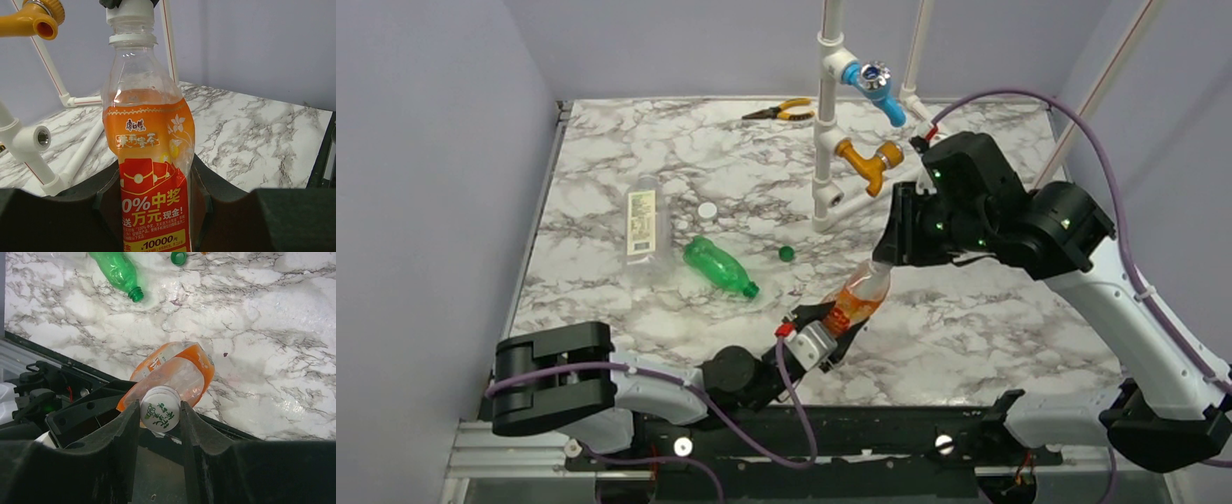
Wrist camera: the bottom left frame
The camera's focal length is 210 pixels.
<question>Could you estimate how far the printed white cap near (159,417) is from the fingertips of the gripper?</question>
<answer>Approx. 0.8 cm.</answer>
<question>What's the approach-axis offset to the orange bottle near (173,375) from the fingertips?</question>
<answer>Approx. 4.9 cm.</answer>
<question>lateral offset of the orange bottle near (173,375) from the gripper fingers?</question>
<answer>Right by 1.0 cm.</answer>
